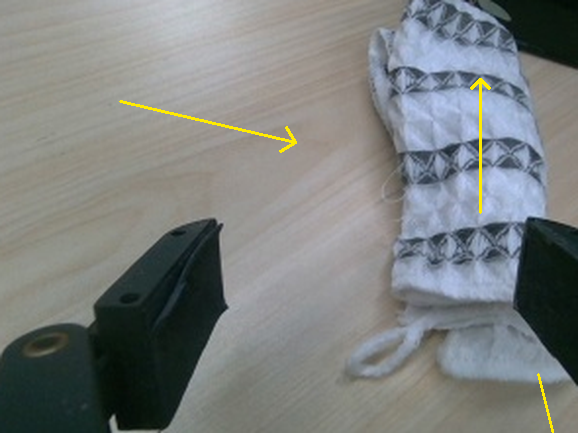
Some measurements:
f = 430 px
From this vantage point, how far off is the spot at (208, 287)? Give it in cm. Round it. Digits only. 9
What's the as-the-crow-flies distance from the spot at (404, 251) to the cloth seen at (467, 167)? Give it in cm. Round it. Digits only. 4
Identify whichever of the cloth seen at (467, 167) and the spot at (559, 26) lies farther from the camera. spot at (559, 26)
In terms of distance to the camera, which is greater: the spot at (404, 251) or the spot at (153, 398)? spot at (404, 251)
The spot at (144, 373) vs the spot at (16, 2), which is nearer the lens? spot at (144, 373)
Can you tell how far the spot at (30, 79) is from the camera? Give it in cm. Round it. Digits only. 19
